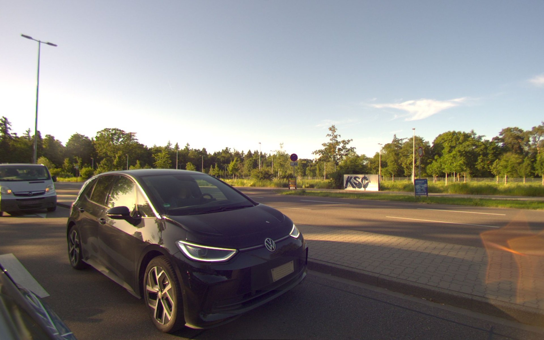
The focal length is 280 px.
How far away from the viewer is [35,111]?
2293 cm

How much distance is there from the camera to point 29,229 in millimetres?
7936

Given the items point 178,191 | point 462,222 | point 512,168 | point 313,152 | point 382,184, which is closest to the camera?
point 178,191

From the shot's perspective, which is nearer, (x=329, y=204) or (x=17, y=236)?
(x=17, y=236)

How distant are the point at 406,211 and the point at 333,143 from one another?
18552 millimetres

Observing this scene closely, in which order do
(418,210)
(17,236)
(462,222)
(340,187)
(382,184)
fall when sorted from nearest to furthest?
(17,236)
(462,222)
(418,210)
(382,184)
(340,187)

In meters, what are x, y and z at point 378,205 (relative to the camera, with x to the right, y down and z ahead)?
(5.37, 1.69, 13.66)

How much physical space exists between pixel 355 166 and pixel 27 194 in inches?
963

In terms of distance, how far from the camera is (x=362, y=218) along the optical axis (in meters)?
9.30

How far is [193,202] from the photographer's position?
16.1ft

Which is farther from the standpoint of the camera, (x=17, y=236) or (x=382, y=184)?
(x=382, y=184)

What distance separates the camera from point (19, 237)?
22.5 ft

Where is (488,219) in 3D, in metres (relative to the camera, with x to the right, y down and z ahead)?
(6.93, 1.53, 8.88)

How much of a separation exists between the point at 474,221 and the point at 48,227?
40.8ft

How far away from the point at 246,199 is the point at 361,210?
8381 millimetres

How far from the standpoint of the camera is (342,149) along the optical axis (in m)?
28.0

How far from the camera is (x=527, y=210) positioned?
1168 cm

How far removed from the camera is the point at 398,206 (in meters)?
12.8

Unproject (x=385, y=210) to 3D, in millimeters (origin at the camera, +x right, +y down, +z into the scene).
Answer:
(4782, 1620, 11472)

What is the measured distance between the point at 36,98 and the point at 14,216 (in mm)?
17259

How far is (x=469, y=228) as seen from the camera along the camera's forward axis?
7.28 meters

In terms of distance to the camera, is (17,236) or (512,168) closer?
(17,236)

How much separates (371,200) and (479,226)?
362 inches
